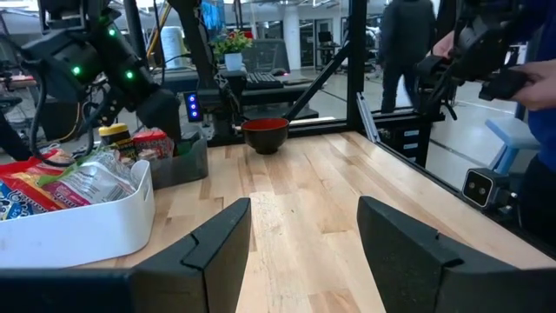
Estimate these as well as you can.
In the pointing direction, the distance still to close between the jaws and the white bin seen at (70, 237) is 0.18 m.
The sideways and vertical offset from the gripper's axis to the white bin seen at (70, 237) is 0.26 m left and 0.14 m down.
